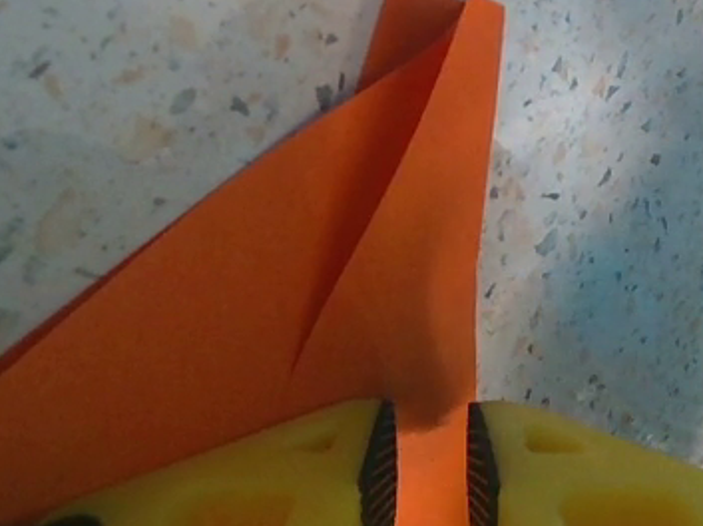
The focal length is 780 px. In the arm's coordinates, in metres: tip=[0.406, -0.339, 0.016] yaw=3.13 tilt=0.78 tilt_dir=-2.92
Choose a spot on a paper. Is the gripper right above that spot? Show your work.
Paper: at (279, 295)
Going straight down, the gripper lands at: (410, 424)
Error right in the image ≈ -0.017 m
Error up in the image ≈ 0.024 m
Image right, in the arm's axes = (cos(yaw), sin(yaw)) = (cos(3.13), sin(3.13)) = (-1.000, 0.012)
Image up, in the arm's axes = (-sin(yaw), cos(yaw)) = (-0.012, -1.000)
Move = error right · image right + error up · image up = -0.017 · (-1.000, 0.012) + 0.024 · (-0.012, -1.000) = (0.017, -0.024) m
Goal = tip + move = (0.406, -0.339) + (0.017, -0.024) = (0.423, -0.363) m
Length of the move = √(0.017² + (-0.024)²) = 0.029 m
Lined up (within 0.02 m)? 0.029 ≥ 0.02, so no
